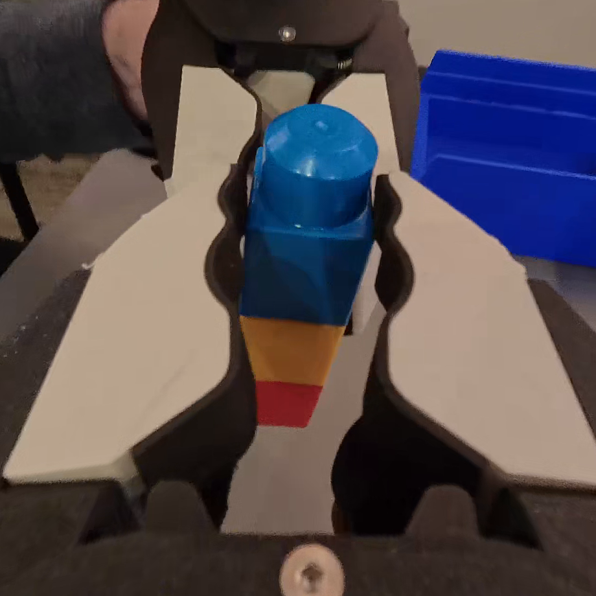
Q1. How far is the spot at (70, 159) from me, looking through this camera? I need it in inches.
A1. Maybe 68.4 inches.

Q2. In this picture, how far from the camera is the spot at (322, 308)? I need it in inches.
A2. The depth is 5.7 inches.

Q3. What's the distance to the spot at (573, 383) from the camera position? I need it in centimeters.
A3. Close to 7.5 centimeters.

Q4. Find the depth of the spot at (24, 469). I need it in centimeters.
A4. Roughly 6.6 centimeters from the viewpoint.

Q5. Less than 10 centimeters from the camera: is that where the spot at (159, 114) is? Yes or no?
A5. no

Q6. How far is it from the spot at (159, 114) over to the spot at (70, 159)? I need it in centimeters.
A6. I get 178.2 centimeters.

